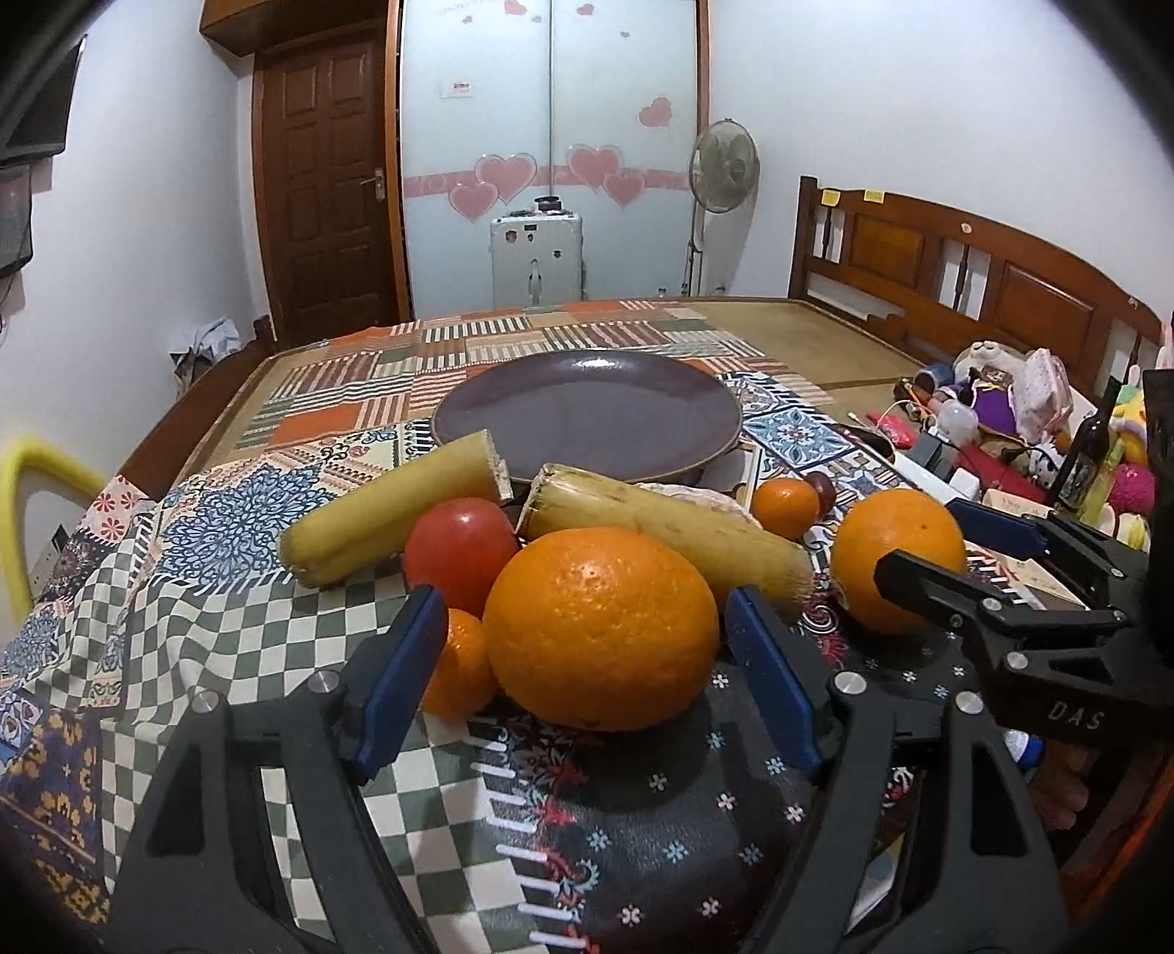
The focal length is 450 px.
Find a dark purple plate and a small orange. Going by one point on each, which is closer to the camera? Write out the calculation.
Dark purple plate: pixel (625, 415), depth: about 30.1 cm
Small orange: pixel (784, 505), depth: about 19.9 cm
Compare the depths: 19.9 < 30.1
Answer: small orange
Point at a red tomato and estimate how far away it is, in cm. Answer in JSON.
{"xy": [458, 548], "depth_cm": 15.1}
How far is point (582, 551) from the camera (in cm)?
11.1
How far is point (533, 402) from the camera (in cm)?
31.8
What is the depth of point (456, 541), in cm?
15.2
